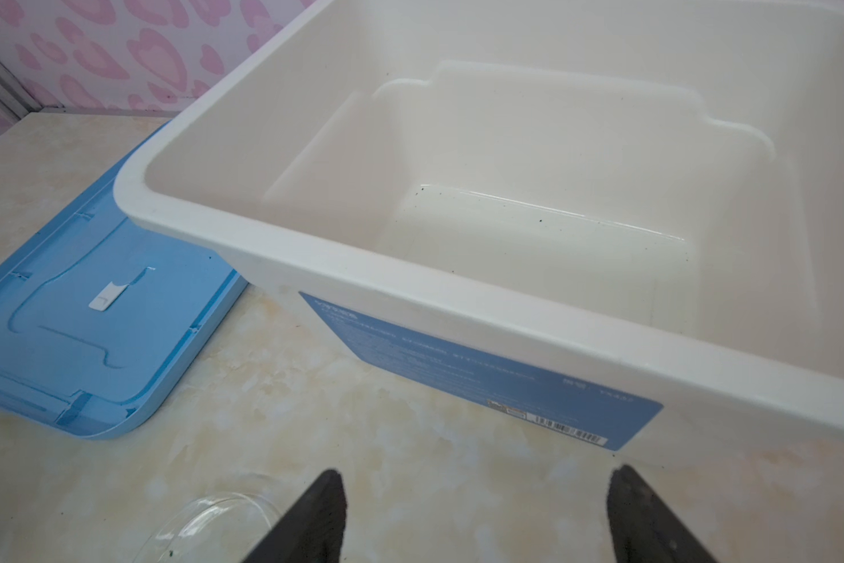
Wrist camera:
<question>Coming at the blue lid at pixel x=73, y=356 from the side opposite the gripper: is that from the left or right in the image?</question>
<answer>Left</answer>
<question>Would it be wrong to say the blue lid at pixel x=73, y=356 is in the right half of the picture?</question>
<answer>Yes</answer>
